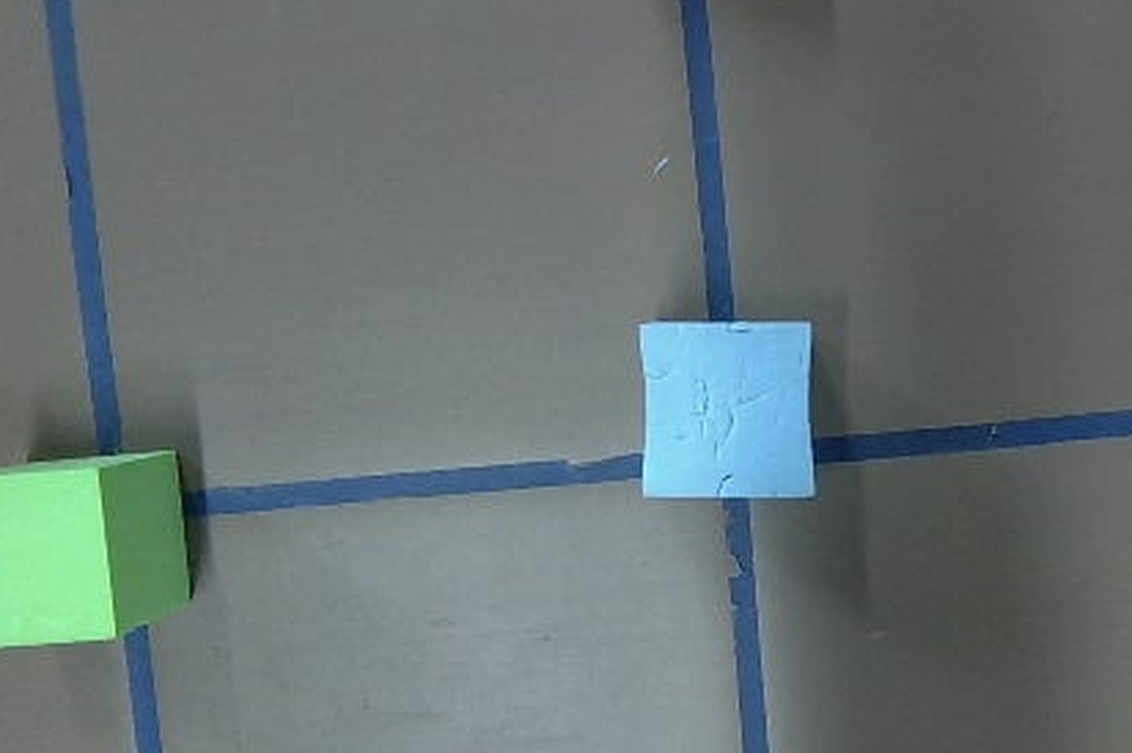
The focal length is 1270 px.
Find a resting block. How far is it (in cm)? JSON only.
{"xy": [56, 553], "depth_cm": 43.8}
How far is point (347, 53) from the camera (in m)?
0.482
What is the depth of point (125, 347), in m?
0.493
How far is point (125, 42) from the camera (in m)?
0.483
